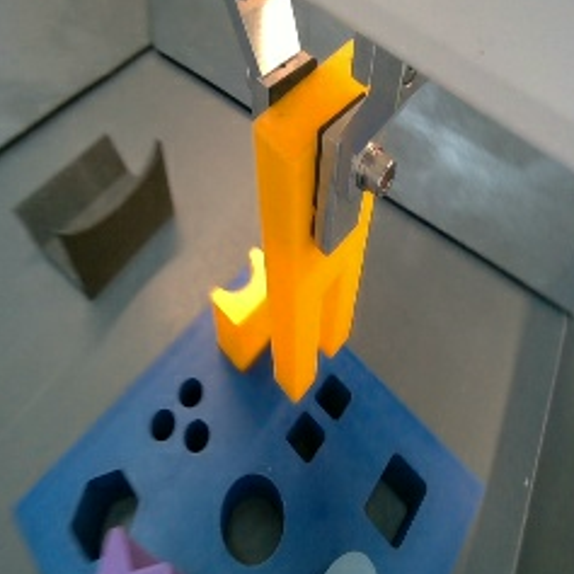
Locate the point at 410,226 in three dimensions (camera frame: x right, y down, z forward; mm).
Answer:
(145, -53, 446)

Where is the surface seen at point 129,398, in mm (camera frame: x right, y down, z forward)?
(-118, 63, 284)

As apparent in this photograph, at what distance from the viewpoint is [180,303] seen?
38.3 centimetres

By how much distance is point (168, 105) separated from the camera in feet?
1.740

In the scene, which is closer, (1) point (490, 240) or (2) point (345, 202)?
(2) point (345, 202)

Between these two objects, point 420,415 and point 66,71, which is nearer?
point 420,415

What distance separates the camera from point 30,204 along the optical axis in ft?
1.280

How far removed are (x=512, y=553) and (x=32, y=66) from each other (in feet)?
2.165

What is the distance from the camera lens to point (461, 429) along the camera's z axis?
337mm

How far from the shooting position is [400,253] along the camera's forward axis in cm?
42.7

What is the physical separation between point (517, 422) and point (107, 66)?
2.018 feet

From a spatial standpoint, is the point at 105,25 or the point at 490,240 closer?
the point at 490,240

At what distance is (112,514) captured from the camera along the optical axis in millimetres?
288

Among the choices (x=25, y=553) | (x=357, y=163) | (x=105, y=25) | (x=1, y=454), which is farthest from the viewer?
(x=105, y=25)

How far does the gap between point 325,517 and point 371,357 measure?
0.460ft

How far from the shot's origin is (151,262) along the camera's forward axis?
406mm

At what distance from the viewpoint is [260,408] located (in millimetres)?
286

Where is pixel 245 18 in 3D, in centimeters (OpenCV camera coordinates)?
(-1.3, -6.3, 11.6)

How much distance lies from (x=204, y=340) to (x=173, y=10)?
449 millimetres

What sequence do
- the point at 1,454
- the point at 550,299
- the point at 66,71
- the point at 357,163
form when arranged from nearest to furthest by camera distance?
the point at 357,163
the point at 1,454
the point at 550,299
the point at 66,71

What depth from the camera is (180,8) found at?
56.6cm

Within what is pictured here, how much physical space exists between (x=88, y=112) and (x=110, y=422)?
0.378 meters

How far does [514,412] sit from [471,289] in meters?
0.105
